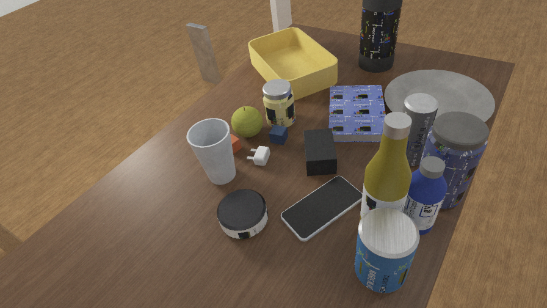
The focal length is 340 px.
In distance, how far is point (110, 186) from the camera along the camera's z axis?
692 mm

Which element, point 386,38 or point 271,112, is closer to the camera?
point 271,112

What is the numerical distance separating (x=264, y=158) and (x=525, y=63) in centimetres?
210.0

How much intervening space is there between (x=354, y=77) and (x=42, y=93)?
2474mm

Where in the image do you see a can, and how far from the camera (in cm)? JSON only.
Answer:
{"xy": [242, 214], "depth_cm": 56.1}

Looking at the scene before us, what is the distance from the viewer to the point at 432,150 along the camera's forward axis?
0.496 m

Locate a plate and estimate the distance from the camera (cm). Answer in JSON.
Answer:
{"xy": [444, 90], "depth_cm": 77.2}

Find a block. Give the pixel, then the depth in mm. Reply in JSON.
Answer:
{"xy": [278, 134], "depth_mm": 696}

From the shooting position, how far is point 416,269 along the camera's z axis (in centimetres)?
49.7

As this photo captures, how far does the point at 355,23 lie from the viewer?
2618 mm

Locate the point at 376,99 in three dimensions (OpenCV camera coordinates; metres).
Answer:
(0.230, -0.121, 0.751)

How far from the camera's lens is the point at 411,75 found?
0.811 m

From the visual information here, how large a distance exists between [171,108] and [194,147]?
1.643 meters

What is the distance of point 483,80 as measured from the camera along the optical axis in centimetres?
78.6

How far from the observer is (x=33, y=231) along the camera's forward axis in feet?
5.128

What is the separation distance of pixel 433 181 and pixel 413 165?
0.175 metres

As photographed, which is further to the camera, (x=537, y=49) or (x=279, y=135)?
(x=537, y=49)

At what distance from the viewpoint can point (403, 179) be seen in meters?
0.427

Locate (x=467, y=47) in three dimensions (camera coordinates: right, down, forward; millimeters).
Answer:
(1260, -688, 2196)
